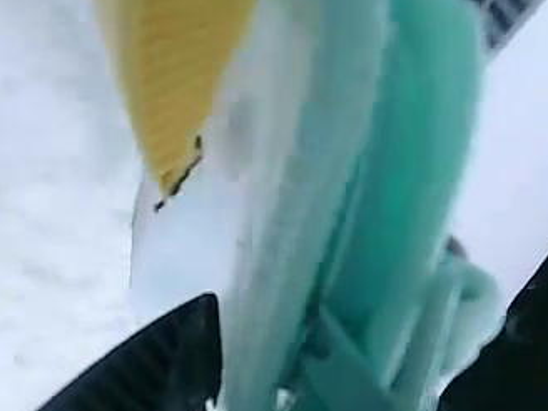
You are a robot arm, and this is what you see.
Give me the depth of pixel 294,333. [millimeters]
111 millimetres
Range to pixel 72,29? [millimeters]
266 millimetres
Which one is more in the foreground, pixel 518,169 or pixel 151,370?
pixel 151,370
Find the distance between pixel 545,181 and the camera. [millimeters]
464 millimetres
